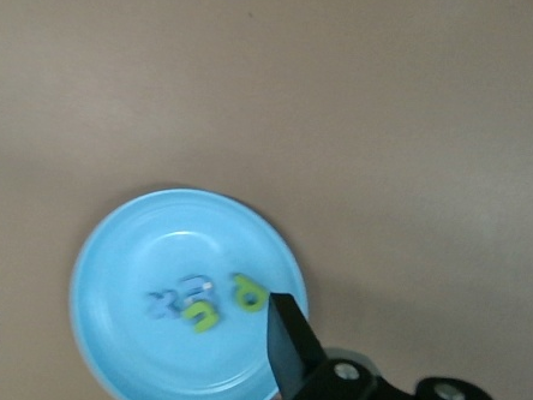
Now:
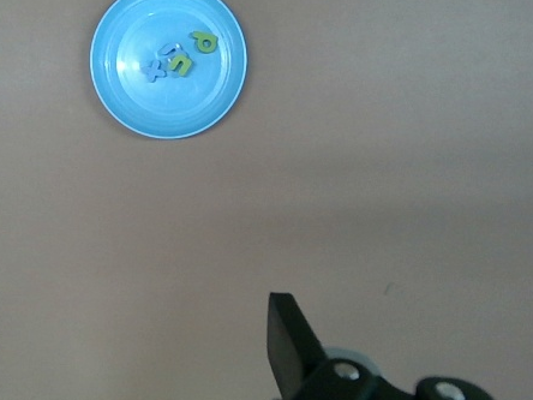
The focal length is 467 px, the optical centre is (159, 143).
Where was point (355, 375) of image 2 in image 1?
on the gripper
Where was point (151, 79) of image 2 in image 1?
[156, 315]
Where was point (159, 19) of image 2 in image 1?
[195, 237]
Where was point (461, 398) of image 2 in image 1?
on the gripper
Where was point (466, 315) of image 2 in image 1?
out of view
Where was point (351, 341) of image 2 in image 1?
out of view
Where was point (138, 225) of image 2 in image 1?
out of view
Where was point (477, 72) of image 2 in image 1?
out of view
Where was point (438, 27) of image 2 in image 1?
out of view
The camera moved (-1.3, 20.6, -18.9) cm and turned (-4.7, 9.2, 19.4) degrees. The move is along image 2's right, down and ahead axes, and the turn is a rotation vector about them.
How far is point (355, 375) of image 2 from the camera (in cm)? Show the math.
Match in image 1: it moves with the camera, so can't triangulate
Depth by eye ≈ 10.2 cm
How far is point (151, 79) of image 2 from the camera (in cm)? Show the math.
Match in image 1: (156, 315)
Lens distortion: small
Corrected for the turn = (156, 315) rotated by (4.7, -9.2, -19.4) degrees = (133, 278)
Parallax in y = 278 - 79 = 199 px
Pixels from centre = 278 - 143 = 135 px
Depth = (focal length · move down - pixels from centre · move ahead) / parallax = (467 · 20.6 - 135 · (-18.9)) / 199 = (9620.2 - (-2551.5)) / 199 = 12171.7 / 199 = 61.2 cm
